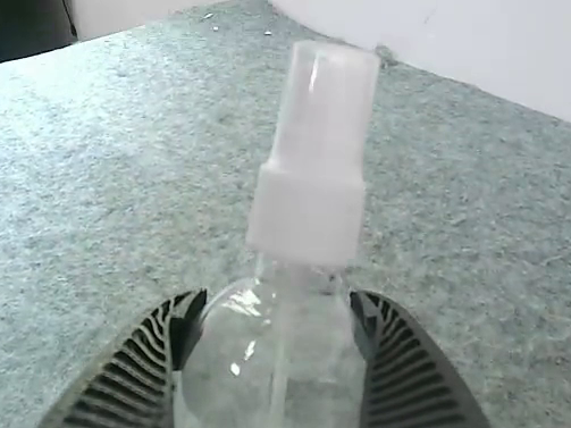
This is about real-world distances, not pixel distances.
Can you estimate how far point [17, 32] is from point [220, 263]?
39.5 inches
Point [528, 355] and point [110, 216]: distance?
10.2 inches
How far into the scene is point [110, 216], counting from the camera?
12.7 inches
how far between point [412, 136] and point [534, 234]
5.5 inches
please estimate depth for point [534, 234]
14.2 inches
Which has more distance from the camera: point [528, 346] or point [412, 136]?
point [412, 136]
